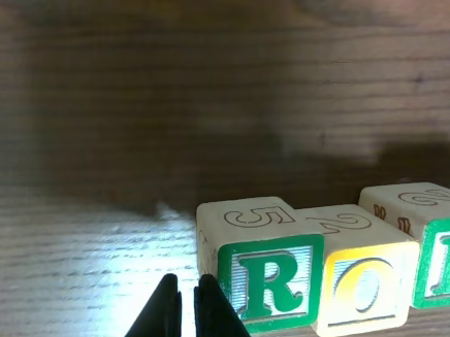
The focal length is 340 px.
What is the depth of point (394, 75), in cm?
11.3
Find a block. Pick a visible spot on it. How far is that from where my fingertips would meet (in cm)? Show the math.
Where the fingertips would meet: at (183, 294), depth ≈ 9.5 cm
Block: at (260, 245), depth ≈ 8.8 cm
Forward = object depth − fingertip depth = 8.8 − 9.5 = -0.7 cm
Right of the fingertips ≈ 2.0 cm
Down from the fingertips ≈ -1.5 cm
Straight-line distance = √(forward² + right² + down²) = √((-0.7)² + 2.0² + (-1.5)²) = 2.6 cm
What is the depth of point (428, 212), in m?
0.10
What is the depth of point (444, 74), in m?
0.12
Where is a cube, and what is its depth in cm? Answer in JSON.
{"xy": [373, 251], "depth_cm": 9.3}
